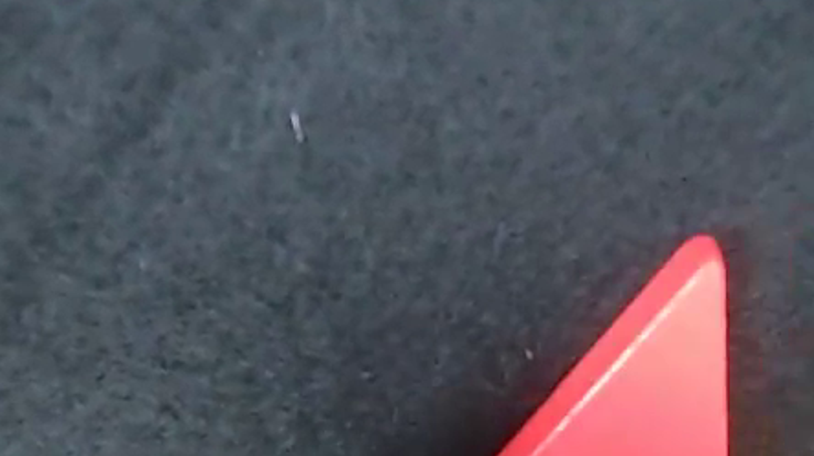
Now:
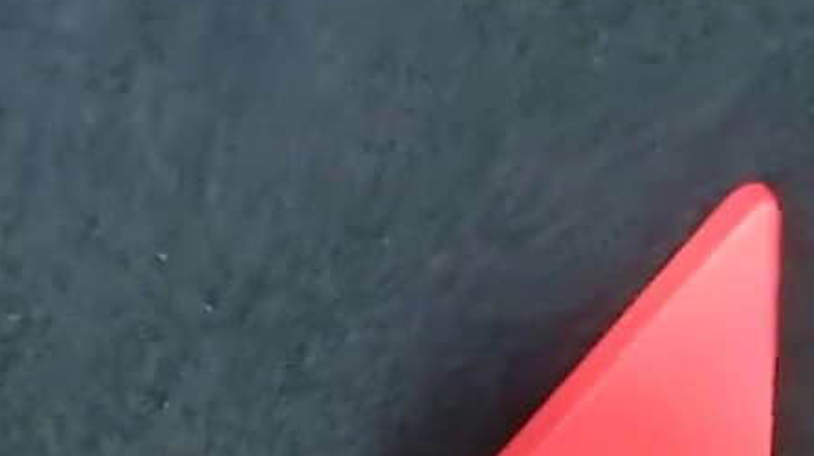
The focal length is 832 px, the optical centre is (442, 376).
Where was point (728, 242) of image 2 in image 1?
moved
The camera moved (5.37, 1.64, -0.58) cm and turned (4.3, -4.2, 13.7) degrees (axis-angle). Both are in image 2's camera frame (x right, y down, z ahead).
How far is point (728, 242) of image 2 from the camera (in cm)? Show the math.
Match in image 1: it moved, so can't triangulate
Estimated depth ≈ 10.5 cm
